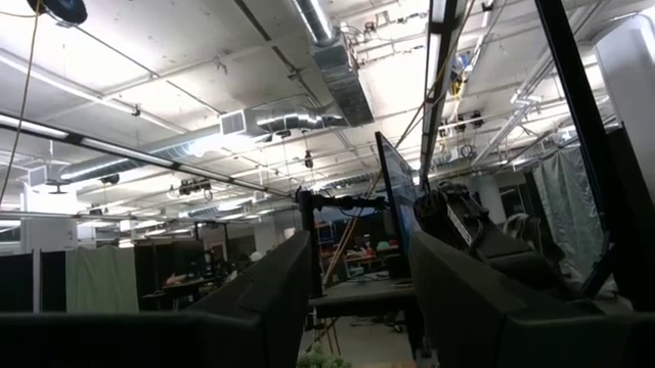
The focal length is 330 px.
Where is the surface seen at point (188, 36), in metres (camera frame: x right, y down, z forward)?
(-1.158, -1.235, 2.688)

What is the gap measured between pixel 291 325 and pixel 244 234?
17.473 feet

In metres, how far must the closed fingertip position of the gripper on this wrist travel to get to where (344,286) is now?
1.327

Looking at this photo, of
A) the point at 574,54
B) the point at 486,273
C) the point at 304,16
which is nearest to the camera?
the point at 486,273

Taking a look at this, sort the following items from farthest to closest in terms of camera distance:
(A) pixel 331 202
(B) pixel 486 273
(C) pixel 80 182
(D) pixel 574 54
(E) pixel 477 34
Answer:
(C) pixel 80 182, (E) pixel 477 34, (A) pixel 331 202, (D) pixel 574 54, (B) pixel 486 273

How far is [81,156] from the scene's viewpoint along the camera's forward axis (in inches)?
160.50

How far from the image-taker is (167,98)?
340.6 centimetres

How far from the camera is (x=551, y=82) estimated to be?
162.09 inches

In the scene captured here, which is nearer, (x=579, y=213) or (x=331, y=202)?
(x=331, y=202)

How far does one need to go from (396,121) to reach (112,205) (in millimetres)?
4543

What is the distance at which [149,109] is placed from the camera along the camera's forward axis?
353.5 cm

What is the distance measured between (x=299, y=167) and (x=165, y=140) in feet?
7.163

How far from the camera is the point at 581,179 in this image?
366.0cm

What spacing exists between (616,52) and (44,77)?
18.035 feet

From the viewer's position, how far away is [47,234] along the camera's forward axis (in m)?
4.445

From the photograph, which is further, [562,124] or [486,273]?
[562,124]

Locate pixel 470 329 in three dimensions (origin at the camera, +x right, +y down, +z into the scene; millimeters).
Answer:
(29, 30, 68)

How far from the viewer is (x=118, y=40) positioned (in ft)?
8.545

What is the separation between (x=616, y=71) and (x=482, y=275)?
15.453ft

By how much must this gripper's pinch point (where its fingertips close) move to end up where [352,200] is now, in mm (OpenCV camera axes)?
(85, 40, 1317)

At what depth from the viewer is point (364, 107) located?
139.06 inches

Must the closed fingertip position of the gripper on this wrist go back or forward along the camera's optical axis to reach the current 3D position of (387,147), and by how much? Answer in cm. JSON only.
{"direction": "forward", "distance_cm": 105.2}

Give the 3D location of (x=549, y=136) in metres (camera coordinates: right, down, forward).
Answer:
(3.275, -0.762, 4.922)

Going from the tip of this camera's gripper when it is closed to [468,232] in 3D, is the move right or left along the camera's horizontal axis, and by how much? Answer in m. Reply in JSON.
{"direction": "right", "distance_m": 0.148}

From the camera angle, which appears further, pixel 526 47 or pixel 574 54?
pixel 526 47

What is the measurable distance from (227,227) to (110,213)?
182.2 cm

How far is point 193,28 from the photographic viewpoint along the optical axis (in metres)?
2.621
